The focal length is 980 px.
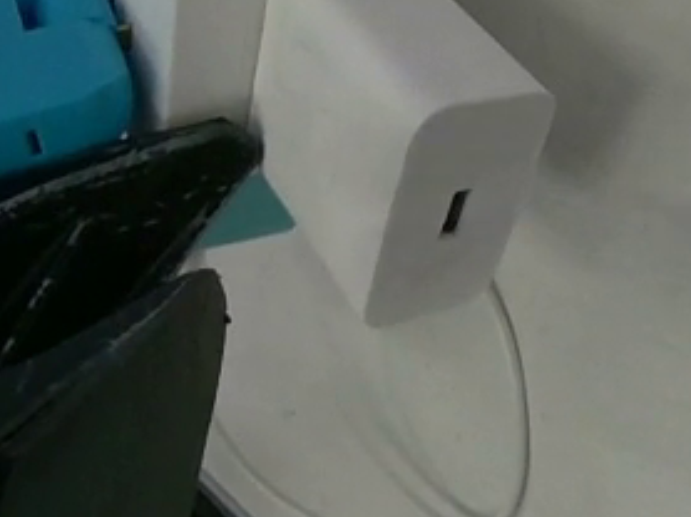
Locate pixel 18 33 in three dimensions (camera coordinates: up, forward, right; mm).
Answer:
(47, 207, -67)

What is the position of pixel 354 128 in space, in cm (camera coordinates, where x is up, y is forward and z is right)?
(2.3, 17.3, 0.2)

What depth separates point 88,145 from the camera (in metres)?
0.202

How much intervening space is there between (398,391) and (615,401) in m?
0.108

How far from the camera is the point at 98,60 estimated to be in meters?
0.202

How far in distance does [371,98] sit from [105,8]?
0.079 m

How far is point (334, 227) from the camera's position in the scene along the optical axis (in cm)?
18.6

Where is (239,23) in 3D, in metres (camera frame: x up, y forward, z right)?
(0.046, 0.194, -0.021)

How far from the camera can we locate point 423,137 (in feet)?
0.522

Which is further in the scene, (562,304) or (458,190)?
(562,304)

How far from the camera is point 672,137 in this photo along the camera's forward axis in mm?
192

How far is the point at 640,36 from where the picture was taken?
192 millimetres

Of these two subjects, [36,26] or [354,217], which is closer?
[354,217]

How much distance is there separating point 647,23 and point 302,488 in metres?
0.295

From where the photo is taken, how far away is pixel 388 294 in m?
0.182

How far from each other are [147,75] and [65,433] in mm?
122

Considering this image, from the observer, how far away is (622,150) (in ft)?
0.675

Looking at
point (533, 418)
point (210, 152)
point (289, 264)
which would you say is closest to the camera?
point (210, 152)

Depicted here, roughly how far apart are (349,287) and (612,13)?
3.11 inches

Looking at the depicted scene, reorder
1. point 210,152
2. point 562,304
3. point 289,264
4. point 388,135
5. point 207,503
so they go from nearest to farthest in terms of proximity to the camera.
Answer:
point 388,135, point 210,152, point 562,304, point 289,264, point 207,503

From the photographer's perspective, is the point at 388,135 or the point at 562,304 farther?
the point at 562,304

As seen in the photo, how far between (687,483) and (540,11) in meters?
0.112

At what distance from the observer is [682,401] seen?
212 mm
